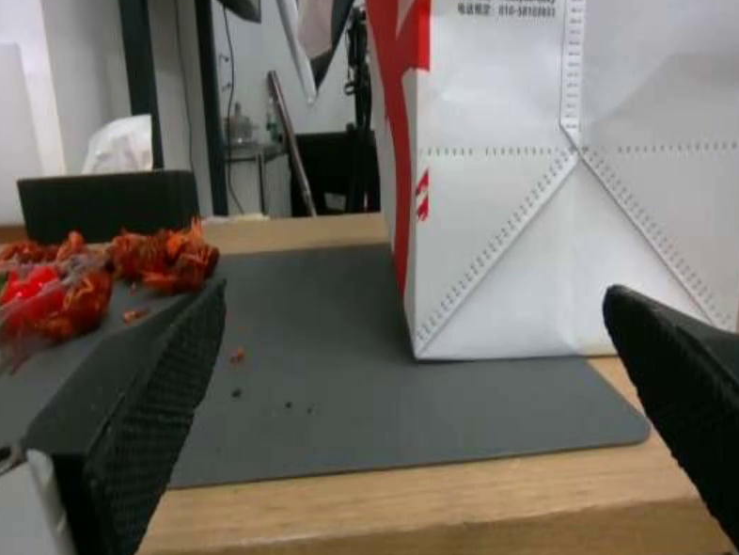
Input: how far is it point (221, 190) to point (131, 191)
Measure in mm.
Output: 764
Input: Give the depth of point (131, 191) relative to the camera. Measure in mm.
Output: 709
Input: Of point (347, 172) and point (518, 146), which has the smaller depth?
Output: point (518, 146)
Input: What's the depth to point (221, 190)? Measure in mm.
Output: 1459
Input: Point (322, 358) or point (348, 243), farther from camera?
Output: point (348, 243)
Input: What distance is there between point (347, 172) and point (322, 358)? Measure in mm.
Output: 2521
